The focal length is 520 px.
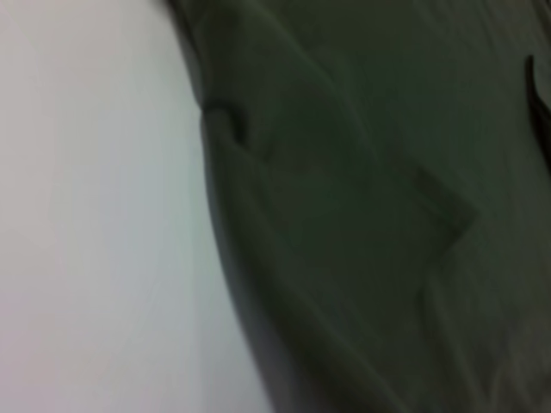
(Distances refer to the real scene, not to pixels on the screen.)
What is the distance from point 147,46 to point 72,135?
5.7 cm

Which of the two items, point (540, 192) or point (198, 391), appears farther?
point (540, 192)

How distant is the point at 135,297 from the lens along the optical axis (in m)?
0.180

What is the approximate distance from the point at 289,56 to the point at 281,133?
0.035m

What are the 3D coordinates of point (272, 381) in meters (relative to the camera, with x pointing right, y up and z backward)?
(0.001, -0.066, -0.202)

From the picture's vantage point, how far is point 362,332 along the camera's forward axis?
0.783 ft

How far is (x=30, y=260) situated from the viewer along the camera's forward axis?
0.163 metres

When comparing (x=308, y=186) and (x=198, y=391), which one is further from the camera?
(x=308, y=186)

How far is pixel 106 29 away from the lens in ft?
0.687

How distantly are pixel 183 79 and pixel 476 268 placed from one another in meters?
0.205

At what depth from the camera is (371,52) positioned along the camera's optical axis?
0.324 m

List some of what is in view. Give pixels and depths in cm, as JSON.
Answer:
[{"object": "shirt", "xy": [362, 215], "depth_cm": 26.4}]

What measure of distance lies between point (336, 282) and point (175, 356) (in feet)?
0.282

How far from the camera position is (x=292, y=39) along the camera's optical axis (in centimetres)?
24.0

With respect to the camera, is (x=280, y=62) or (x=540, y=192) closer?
(x=280, y=62)

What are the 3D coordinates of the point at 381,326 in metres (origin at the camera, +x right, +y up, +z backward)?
(0.053, -0.055, -0.248)

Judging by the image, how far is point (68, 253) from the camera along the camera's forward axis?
171 mm

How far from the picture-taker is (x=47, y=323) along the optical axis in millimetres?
160
